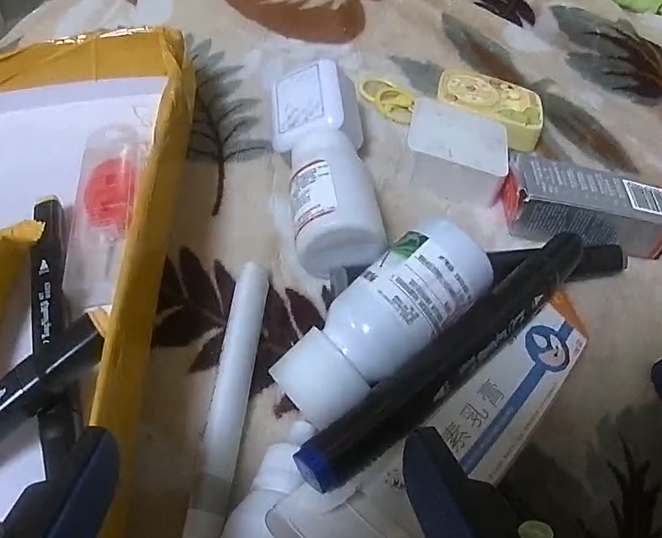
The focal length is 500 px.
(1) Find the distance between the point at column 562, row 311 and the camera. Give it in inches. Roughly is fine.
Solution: Roughly 7 in.
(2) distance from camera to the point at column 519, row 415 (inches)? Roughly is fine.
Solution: Roughly 6 in.
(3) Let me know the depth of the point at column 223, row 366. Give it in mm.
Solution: Roughly 171 mm.
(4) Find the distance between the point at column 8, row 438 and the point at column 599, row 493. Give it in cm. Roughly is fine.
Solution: Roughly 22 cm.
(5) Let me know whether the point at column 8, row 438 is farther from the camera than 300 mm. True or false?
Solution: False.
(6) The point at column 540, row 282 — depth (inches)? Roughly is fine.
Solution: Roughly 7 in.
